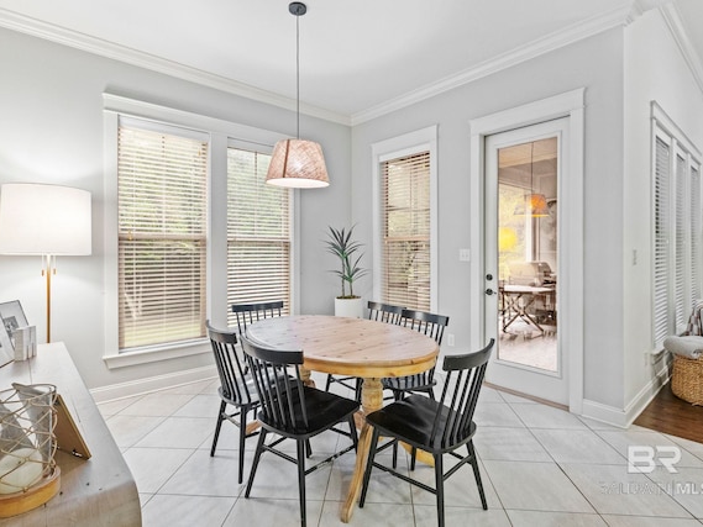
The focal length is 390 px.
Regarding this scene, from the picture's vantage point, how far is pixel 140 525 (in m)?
0.92

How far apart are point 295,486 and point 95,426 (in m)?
1.19

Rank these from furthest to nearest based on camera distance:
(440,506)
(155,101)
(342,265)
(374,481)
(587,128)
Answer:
(342,265) > (155,101) > (587,128) > (374,481) > (440,506)

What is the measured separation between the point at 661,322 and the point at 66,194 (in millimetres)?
4945

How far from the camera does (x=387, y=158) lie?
4.49m

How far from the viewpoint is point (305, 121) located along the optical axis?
448cm

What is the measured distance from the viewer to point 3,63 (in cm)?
279

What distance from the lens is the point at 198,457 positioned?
2392mm

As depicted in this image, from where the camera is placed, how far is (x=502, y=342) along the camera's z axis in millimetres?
3543

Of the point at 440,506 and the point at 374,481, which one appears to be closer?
the point at 440,506

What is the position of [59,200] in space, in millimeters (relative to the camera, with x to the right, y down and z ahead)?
(-1923, -416, 2608)

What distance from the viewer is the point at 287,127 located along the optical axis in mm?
4305

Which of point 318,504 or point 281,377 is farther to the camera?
point 281,377

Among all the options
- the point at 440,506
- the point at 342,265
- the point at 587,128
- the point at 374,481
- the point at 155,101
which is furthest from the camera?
the point at 342,265

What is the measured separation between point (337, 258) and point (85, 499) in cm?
393

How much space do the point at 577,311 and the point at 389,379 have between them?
157cm

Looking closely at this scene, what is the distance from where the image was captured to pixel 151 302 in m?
3.46

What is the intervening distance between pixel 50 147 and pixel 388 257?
3.24 m

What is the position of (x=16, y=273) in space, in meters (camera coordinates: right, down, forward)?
(-2.41, 0.07, 2.85)

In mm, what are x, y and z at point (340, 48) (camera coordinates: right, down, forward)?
(-90, -1774, 3233)

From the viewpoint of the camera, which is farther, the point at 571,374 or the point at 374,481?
the point at 571,374

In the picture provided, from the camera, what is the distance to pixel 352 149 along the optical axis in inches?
193

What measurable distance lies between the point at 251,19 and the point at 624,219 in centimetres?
298
